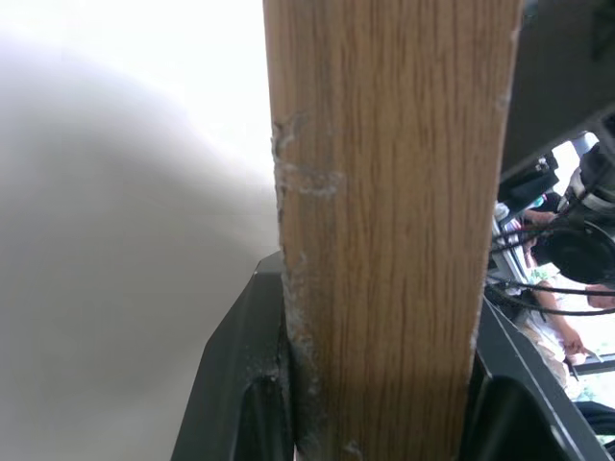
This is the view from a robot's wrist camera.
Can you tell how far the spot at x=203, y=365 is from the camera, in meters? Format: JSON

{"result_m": 0.060}

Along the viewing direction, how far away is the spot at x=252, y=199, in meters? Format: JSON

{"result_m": 0.181}

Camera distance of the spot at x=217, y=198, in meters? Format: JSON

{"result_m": 0.165}

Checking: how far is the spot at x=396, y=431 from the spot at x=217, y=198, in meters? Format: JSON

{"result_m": 0.126}

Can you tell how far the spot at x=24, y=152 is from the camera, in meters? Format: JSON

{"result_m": 0.113}

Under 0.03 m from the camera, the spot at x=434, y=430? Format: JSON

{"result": false}

